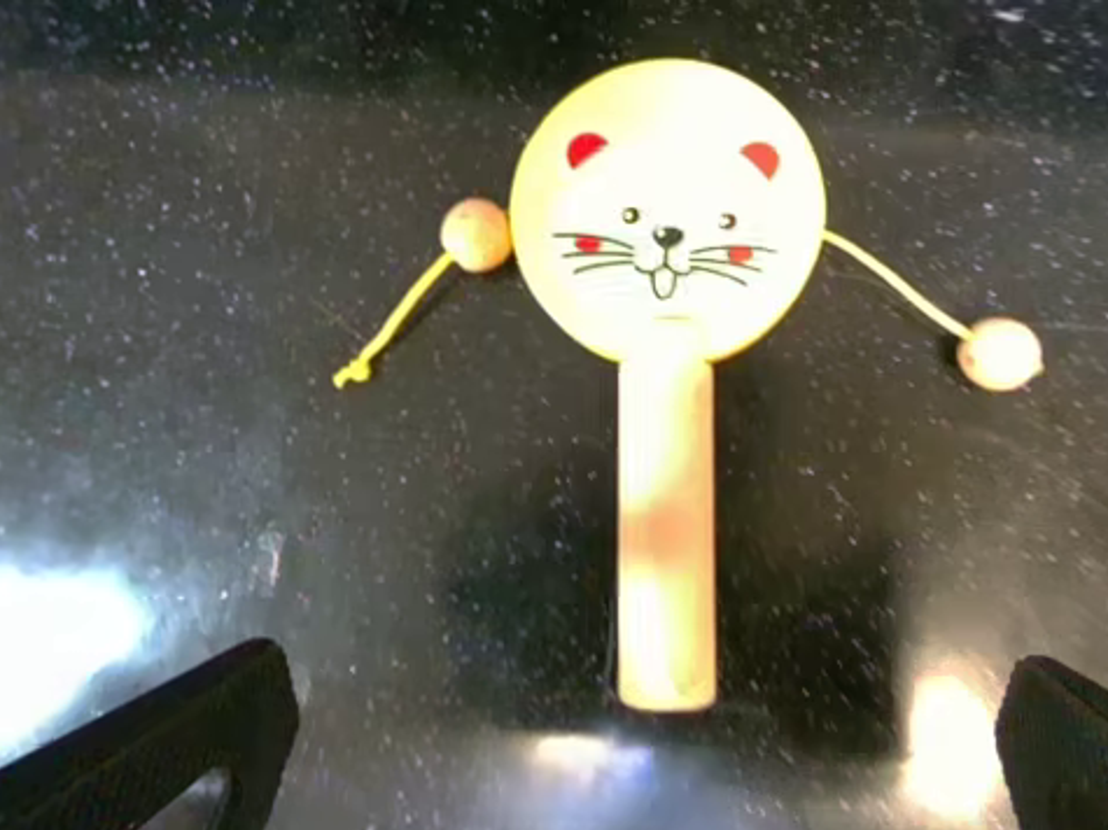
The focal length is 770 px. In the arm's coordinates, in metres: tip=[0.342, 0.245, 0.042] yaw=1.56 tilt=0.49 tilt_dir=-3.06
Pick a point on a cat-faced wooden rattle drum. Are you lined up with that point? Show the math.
Cat-faced wooden rattle drum: pixel (668, 245)
Going straight down, the gripper lands at: (654, 627)
Error right in the picture: about -0.001 m
Error up in the picture: about 0.059 m
Picture right, in the arm's axes = (cos(yaw), sin(yaw)) = (cos(1.56), sin(1.56)) = (0.011, 1.000)
Picture up, in the arm's axes = (-sin(yaw), cos(yaw)) = (-1.000, 0.011)
Move = error right * picture right + error up * picture up = -0.001 * (0.011, 1.000) + 0.059 * (-1.000, 0.011) = (-0.059, 0.000) m
Target = tip + move = (0.342, 0.245) + (-0.059, 0.000) = (0.283, 0.245) m
Distance to move = sqrt((-0.059)^2 + 0.000^2) = 0.059 m
Lined up (within 0.02 m)? 0.059 >= 0.02, so no
